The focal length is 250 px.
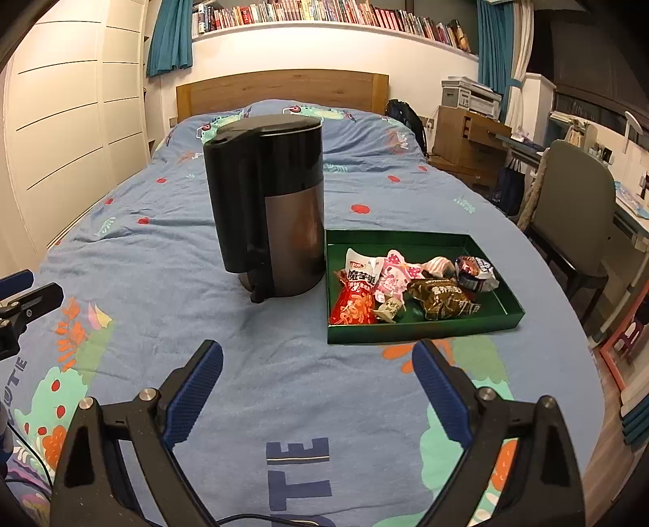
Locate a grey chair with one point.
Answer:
[576, 211]

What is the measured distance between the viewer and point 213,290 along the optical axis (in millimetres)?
357

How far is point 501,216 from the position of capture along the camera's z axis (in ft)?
1.907

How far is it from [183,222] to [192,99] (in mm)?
1591

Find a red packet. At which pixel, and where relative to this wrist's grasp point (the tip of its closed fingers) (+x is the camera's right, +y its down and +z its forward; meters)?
[354, 306], offset (0.046, 0.008, 0.189)

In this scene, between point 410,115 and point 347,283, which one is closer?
point 347,283

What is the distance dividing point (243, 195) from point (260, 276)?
0.445ft

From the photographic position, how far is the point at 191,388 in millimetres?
76

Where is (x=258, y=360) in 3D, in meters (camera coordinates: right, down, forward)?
(-0.068, 0.101, 0.269)

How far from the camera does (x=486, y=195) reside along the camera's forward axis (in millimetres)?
1507

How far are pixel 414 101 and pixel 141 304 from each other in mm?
2071

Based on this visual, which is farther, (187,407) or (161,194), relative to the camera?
(161,194)

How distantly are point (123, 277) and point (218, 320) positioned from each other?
24.6cm

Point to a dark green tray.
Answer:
(422, 335)

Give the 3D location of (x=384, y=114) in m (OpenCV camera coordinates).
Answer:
(0.489, -1.153, 1.517)

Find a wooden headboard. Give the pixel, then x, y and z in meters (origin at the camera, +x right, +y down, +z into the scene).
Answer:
(284, 91), at (-0.231, -1.266, 1.414)

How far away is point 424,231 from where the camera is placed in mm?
496

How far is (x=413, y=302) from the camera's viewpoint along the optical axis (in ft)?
1.129

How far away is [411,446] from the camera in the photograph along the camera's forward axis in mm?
185

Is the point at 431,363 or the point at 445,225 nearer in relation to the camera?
the point at 431,363

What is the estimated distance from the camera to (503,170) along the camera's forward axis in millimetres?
1243
